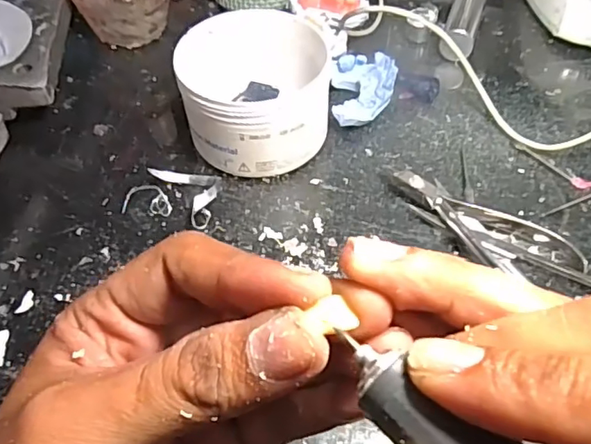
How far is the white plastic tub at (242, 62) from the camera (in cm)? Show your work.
Opposite edges: (252, 10), (252, 178)
True size ≈ 10.9 cm
Size in pixels = 178 − 10 = 168 px
Focal length ≈ 550 px
Distance from the camera = focal length × true size ÷ size in pixels = 550 × 10.9 ÷ 168 = 35.7 cm
